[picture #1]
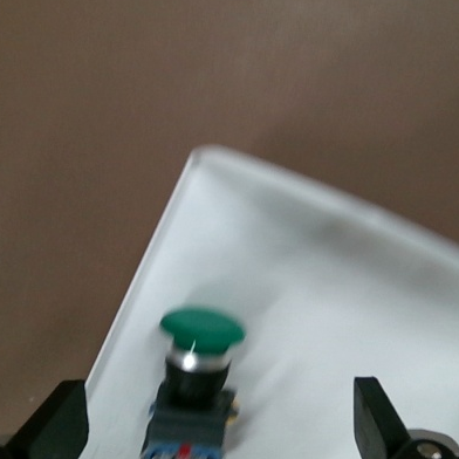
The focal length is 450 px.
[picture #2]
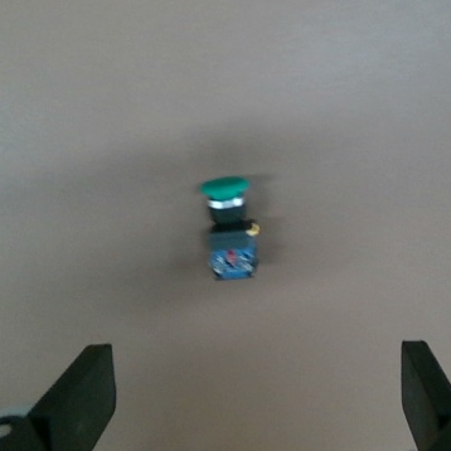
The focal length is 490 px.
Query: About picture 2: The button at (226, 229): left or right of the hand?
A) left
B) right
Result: A
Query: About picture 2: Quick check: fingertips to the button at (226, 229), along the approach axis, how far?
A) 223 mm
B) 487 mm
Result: A
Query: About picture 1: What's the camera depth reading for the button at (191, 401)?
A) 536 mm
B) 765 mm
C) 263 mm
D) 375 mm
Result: C
